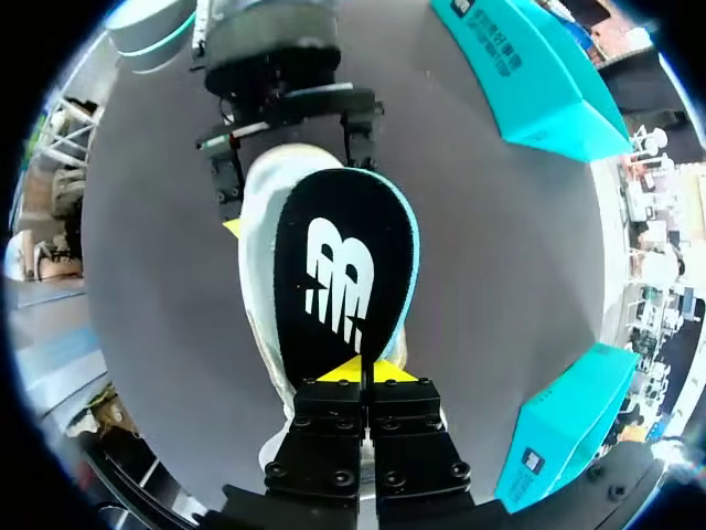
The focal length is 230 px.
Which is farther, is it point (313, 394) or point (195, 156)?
point (195, 156)

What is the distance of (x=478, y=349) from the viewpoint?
0.824 ft

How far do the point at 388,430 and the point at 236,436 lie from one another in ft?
0.864

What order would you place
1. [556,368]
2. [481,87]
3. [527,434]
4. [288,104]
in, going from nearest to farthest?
[288,104], [481,87], [527,434], [556,368]

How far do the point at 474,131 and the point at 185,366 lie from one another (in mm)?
444

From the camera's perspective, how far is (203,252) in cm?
18.6

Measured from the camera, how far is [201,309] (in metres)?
0.189

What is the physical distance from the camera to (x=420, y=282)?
0.755 feet

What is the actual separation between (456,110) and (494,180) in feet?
0.332

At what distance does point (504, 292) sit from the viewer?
253 mm

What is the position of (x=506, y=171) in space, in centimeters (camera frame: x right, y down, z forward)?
(18.0, -13.0, 24.4)

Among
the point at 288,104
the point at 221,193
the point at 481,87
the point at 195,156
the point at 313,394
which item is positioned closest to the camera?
the point at 313,394

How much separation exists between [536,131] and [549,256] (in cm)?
18.0

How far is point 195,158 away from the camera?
6.88 inches

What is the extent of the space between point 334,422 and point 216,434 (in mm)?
268

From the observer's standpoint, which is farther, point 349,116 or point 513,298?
point 513,298

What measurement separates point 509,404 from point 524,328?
0.132m

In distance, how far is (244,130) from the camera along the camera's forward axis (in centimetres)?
12.1

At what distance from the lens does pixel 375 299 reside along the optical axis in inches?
4.68

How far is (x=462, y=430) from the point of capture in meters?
0.260

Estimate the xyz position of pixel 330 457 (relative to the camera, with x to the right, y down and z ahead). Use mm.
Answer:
(-12, 57, 54)

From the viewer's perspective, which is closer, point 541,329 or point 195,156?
point 195,156

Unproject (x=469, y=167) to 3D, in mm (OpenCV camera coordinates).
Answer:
(117, -121, 232)
